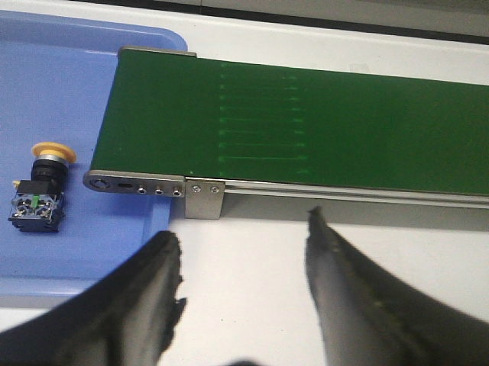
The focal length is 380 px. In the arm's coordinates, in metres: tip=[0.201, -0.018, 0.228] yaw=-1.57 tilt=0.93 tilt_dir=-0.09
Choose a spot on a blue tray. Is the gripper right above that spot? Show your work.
Blue tray: pixel (58, 61)
Where the gripper would land: (201, 356)
Gap right in the image ~ -0.187 m
Gap up in the image ~ 0.301 m
Image right, in the arm's axes = (cos(yaw), sin(yaw)) = (cos(-1.57), sin(-1.57)) = (0.001, -1.000)
Image up, in the arm's axes = (-sin(yaw), cos(yaw)) = (1.000, 0.001)
Move = gap right * image right + gap up * image up = -0.187 * (0.001, -1.000) + 0.301 * (1.000, 0.001) = (0.301, 0.187) m
New position = tip + move = (0.201, -0.018) + (0.301, 0.187) = (0.502, 0.169) m
Length of the move = sqrt(0.301**2 + 0.187**2) = 0.354 m
Lined up (within 0.02 m)? 0.354 >= 0.02, so no
